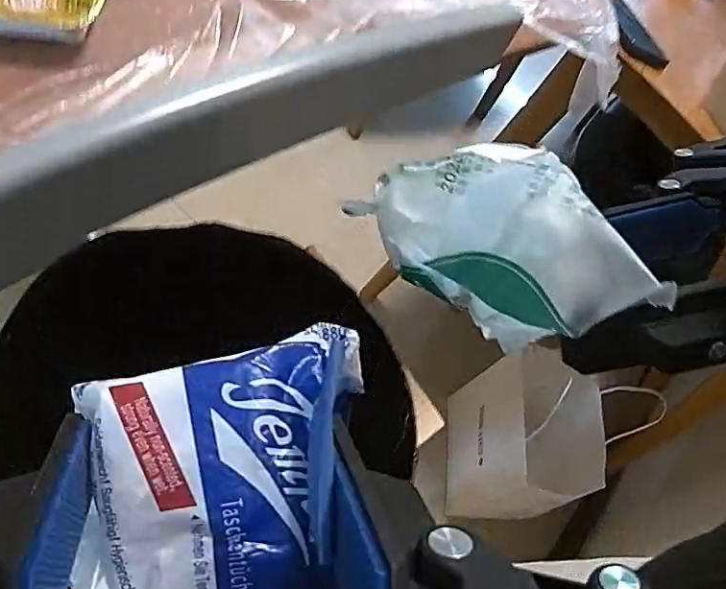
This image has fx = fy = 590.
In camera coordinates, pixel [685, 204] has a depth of 16 centimetres.
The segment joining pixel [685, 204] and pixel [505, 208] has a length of 7 centimetres.
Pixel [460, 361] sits 123 centimetres from the camera.
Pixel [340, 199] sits 131 centimetres from the camera.
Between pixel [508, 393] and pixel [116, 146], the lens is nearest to pixel [116, 146].
